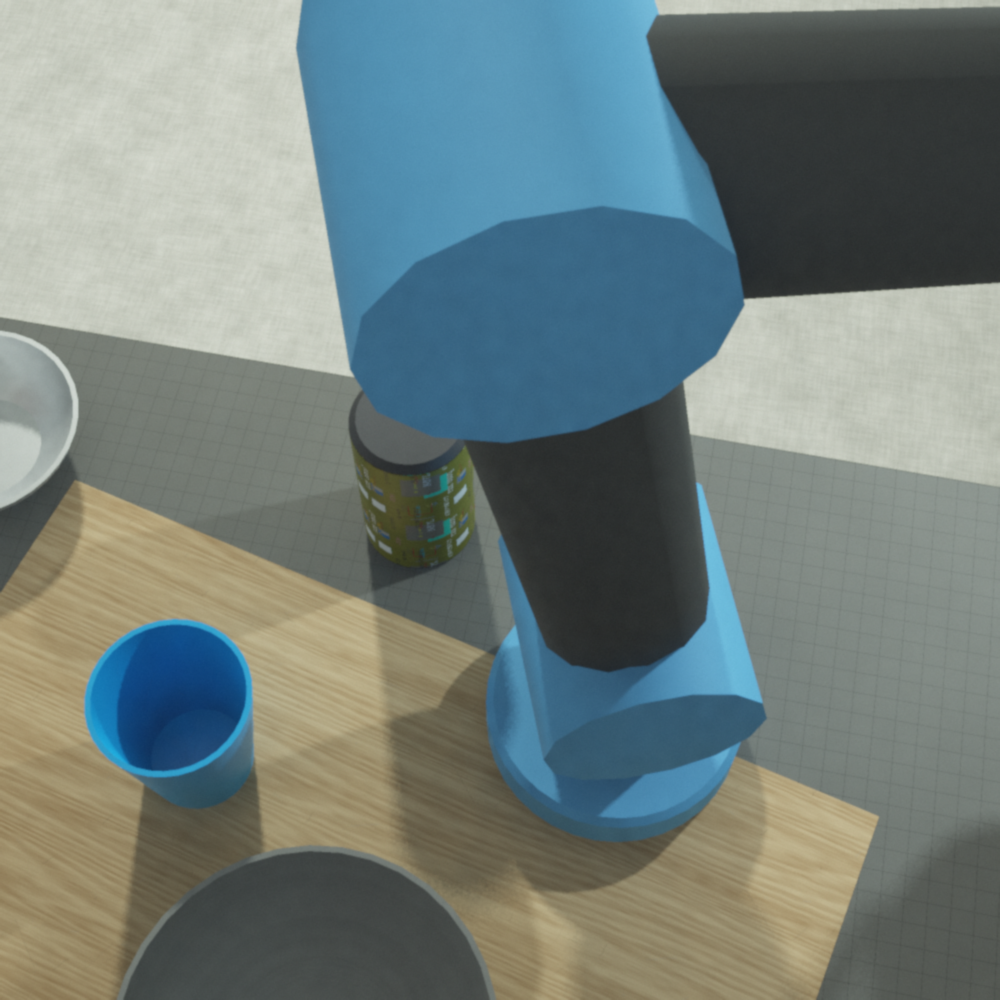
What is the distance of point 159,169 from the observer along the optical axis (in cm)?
224.0

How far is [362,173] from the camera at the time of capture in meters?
0.406

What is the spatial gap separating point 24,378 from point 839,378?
1330 millimetres

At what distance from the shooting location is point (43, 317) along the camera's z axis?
212.0 cm

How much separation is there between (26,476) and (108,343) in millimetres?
106

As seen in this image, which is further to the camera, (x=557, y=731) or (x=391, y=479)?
(x=391, y=479)

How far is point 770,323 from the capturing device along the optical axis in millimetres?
2113

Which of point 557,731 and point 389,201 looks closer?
point 389,201

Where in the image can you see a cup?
(175, 711)

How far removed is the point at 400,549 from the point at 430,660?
66mm

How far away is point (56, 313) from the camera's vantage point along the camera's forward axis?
2123 mm

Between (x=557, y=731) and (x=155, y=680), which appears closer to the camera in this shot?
(x=557, y=731)

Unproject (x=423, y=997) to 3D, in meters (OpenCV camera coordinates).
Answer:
(-0.039, 0.253, 0.797)

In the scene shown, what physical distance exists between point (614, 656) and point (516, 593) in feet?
0.294

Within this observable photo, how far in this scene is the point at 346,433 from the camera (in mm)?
969

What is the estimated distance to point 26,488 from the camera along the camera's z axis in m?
0.937

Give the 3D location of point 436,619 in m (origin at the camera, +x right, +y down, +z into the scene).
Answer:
(-0.037, 0.070, 0.910)

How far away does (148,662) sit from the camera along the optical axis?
827 millimetres
